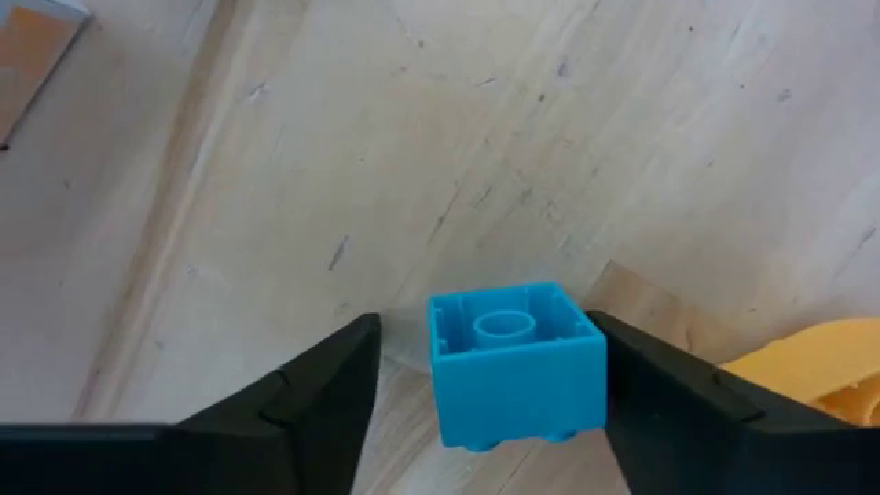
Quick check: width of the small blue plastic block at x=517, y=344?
I'd put it at 1.2 inches.

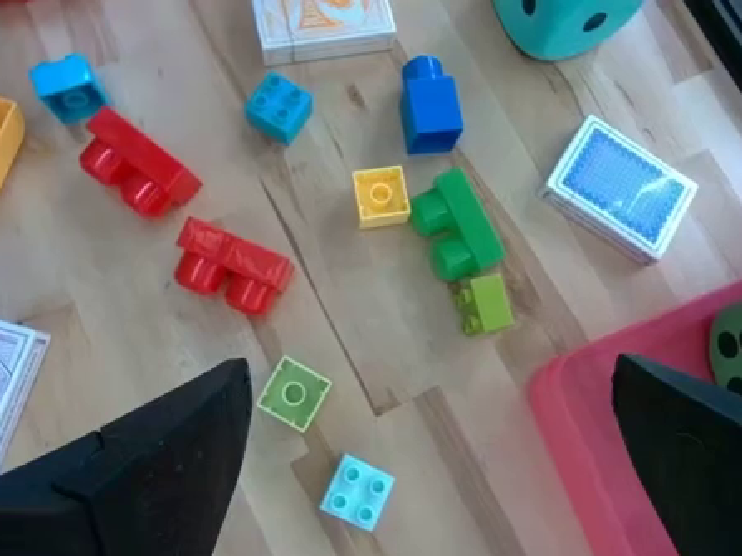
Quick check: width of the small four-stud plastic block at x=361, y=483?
I'd put it at 1.2 inches.

